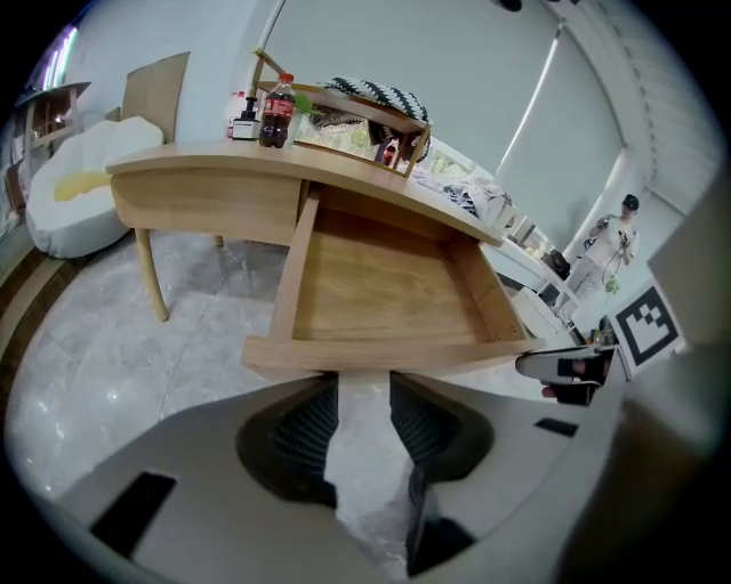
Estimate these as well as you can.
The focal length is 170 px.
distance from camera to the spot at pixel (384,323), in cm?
22 cm

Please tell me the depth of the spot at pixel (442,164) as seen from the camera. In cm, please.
118 cm

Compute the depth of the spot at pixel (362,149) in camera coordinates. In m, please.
1.05 m

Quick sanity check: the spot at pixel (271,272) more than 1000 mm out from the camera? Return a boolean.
false

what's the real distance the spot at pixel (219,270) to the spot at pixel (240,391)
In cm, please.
48 cm

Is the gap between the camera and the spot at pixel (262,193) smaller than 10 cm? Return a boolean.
false

